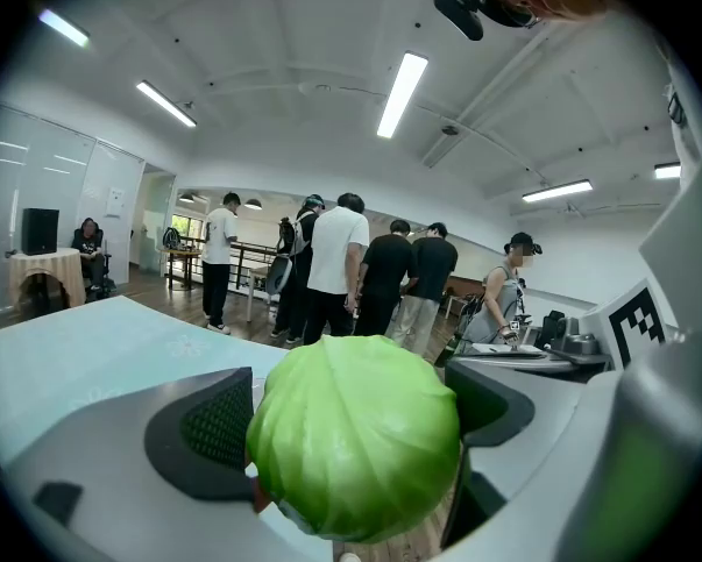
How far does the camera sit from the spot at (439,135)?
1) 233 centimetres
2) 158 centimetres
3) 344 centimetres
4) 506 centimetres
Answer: 1
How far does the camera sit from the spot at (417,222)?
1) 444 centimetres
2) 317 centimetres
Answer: 2
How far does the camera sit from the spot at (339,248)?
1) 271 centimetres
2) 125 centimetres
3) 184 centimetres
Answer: 2
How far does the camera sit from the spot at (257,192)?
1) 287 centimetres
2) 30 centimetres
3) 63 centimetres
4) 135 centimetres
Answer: 1
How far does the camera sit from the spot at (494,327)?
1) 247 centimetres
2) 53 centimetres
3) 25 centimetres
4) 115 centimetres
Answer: 4
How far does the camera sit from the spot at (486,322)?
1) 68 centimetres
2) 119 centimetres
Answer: 2
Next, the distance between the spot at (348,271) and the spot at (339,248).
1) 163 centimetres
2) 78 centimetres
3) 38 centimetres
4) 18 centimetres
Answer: 4
